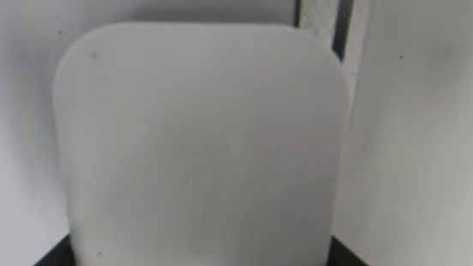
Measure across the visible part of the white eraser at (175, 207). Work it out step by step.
Real span ≈ 6.2 cm
Edges: (68, 207), (332, 207)
Span in the image = 332 - 68 = 264 px
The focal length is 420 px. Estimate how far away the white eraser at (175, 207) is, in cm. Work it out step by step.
Depth = focal length × real span / span in the image = 420 × 6.2 / 264 = 9.9 cm
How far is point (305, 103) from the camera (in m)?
0.09
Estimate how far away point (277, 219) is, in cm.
9.9
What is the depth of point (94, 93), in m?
0.09
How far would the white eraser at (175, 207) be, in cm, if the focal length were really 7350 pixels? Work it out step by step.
Depth = focal length × real span / span in the image = 7350 × 6.2 / 264 = 172.6 cm
